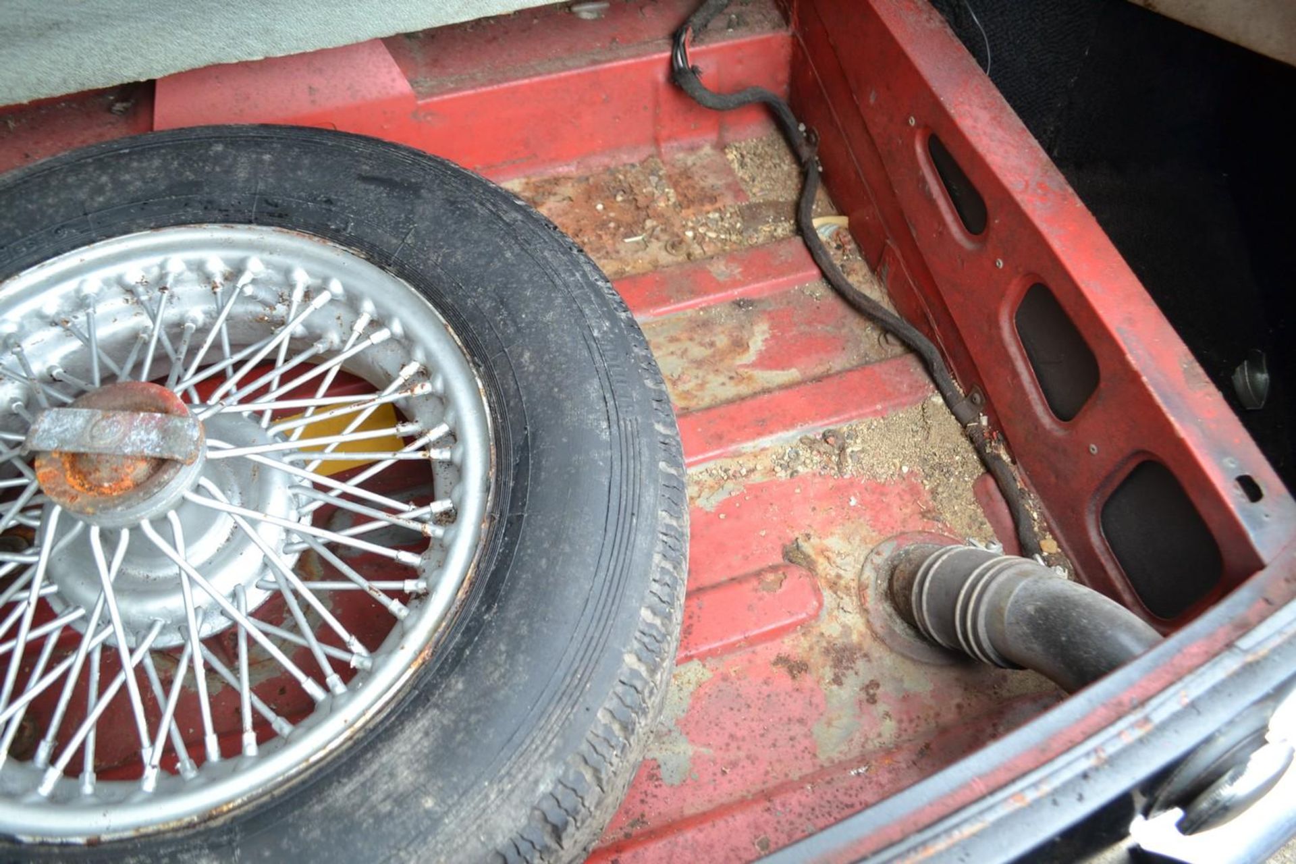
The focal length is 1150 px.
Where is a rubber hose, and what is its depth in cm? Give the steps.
Position in the image: (1014, 614)
Opposite edges: (892, 576), (1141, 653)
Size in pixels = √((1141 − 892)² + (653 − 576)²) = 261 px
True size ≈ 17.8 cm
Distance = focal length × true size / size in pixels = 1150 × 17.8 / 261 = 78.4 cm
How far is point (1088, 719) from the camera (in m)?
0.609
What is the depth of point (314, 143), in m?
0.869
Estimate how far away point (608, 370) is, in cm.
78.9
